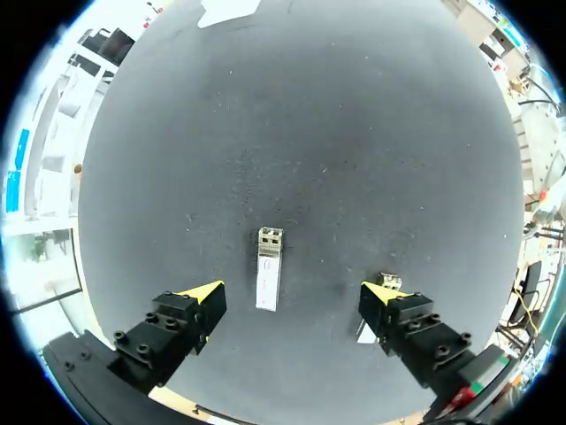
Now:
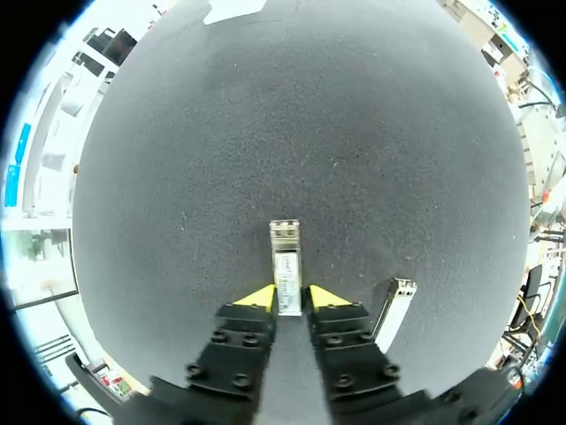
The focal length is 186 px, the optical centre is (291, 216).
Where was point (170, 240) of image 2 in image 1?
[175, 240]
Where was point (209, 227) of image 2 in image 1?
[211, 229]
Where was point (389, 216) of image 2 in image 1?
[375, 217]
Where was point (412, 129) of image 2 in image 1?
[400, 134]
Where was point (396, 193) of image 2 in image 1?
[382, 196]
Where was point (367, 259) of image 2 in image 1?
[354, 257]
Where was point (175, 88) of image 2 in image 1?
[173, 95]
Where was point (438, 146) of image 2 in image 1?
[426, 149]
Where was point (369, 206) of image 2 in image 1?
[355, 208]
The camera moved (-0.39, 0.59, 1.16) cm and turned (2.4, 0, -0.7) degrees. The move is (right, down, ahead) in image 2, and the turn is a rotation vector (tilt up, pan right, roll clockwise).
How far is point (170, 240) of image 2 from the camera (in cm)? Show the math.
In image 1: (175, 240)
Lens distortion: too large to triangulate
Depth by eye: about 10.8 cm
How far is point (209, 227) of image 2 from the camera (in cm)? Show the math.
In image 1: (211, 229)
Lens distortion: too large to triangulate
Depth by eye: about 10.6 cm
